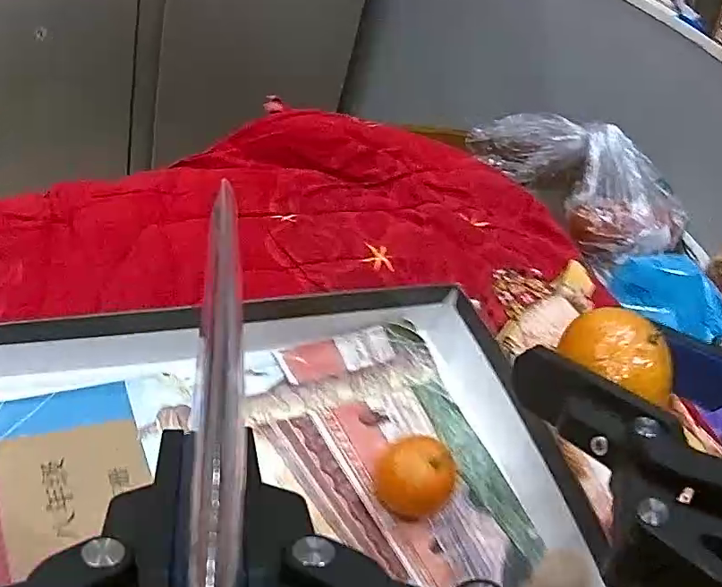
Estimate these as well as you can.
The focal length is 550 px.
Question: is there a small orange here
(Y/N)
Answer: Y

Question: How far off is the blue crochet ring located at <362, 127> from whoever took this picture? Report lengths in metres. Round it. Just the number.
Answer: not in frame

